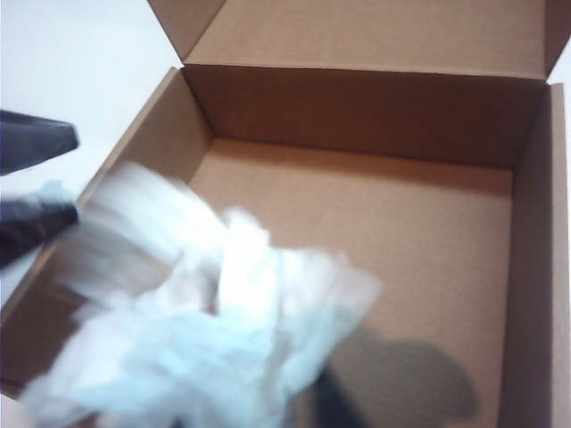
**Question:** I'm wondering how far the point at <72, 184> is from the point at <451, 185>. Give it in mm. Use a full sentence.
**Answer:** The actual distance between the point at <451, 185> and the point at <72, 184> is close to 255 millimeters.

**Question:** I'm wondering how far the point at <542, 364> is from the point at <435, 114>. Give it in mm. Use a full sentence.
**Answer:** The actual distance between the point at <435, 114> and the point at <542, 364> is close to 129 millimeters.

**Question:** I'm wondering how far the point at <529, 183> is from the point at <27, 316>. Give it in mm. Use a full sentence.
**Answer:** The actual distance between the point at <27, 316> and the point at <529, 183> is close to 227 millimeters.

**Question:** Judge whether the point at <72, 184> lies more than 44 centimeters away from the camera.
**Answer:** No.

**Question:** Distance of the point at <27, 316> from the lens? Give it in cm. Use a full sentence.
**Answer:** The camera is separated from the point at <27, 316> by 17.3 centimeters.

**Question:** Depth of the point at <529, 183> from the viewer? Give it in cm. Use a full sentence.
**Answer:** The point at <529, 183> lies at roughly 18.3 centimeters from the camera.

